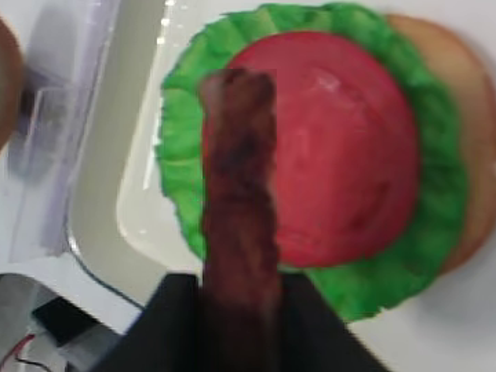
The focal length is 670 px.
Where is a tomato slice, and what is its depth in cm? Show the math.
Position in the image: (347, 152)
Edge pixels: (305, 32), (366, 257)
Size in pixels = √((366 − 305)² + (257 − 32)²) = 233 px
Real size ≈ 7.9 cm
Depth = focal length × real size ÷ size in pixels = 670 × 7.9 ÷ 233 = 22.7 cm
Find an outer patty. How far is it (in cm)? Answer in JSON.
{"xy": [448, 57], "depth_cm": 22.2}
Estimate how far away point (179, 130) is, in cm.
26.7
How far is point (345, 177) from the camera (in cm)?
22.8
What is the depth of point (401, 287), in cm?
23.0
